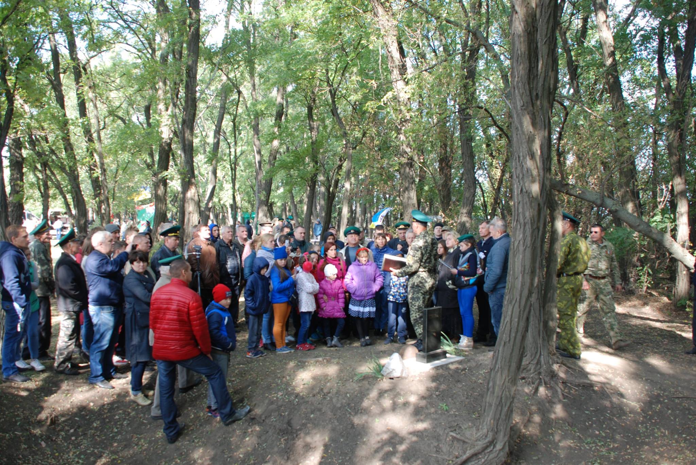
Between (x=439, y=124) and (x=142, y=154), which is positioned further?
(x=142, y=154)

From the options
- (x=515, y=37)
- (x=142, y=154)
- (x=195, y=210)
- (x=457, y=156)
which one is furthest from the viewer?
(x=457, y=156)

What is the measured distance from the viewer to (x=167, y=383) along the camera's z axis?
4832 mm

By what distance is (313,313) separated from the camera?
756cm

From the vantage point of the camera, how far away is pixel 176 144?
2419 cm

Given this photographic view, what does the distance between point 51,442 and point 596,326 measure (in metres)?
9.28

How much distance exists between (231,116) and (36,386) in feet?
73.4

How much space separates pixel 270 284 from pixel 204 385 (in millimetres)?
1746

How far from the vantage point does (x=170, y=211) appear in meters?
42.3

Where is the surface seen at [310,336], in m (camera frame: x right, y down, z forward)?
(-0.68, 1.86, 7.97)

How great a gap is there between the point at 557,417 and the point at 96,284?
575 centimetres

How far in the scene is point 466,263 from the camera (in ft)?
22.9

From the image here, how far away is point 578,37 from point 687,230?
23.9 ft

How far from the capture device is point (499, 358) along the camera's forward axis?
14.2ft

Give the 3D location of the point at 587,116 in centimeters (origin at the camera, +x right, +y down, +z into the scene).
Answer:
(498, -242, 926)

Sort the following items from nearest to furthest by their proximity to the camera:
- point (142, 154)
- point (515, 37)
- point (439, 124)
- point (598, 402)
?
point (515, 37) → point (598, 402) → point (439, 124) → point (142, 154)

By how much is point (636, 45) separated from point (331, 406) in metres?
14.0

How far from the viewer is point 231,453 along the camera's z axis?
15.8 ft

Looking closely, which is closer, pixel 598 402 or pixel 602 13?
pixel 598 402

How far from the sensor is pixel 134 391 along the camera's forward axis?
564 centimetres

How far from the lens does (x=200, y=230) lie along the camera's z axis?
7.44m

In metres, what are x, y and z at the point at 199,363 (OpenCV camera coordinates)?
(-1.59, 1.41, 4.80)
